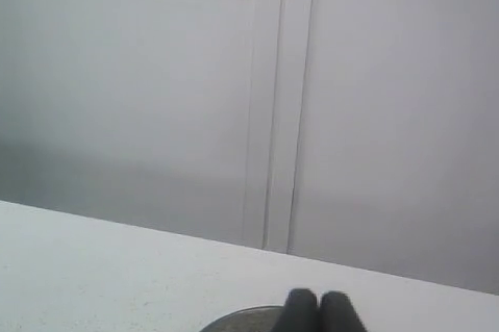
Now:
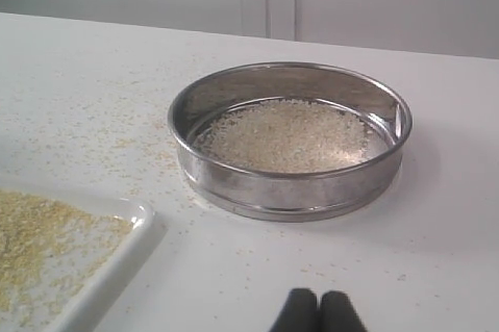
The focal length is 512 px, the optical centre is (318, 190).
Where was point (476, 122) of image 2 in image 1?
out of view
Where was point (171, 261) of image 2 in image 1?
out of view
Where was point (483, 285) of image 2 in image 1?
out of view
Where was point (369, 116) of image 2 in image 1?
out of view
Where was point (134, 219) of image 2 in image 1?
out of view
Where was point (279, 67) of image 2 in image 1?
[273, 309]
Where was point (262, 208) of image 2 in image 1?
out of view
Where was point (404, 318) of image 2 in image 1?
out of view
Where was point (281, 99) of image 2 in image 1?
out of view
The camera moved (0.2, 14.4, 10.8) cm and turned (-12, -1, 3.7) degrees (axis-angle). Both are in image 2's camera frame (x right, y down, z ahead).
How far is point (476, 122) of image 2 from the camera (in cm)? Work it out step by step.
Match in image 1: out of view, so can't triangulate
Depth by eye: about 53.7 cm
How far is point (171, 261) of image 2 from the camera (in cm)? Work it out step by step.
Match in image 1: out of view, so can't triangulate
Depth by eye: about 35.7 cm
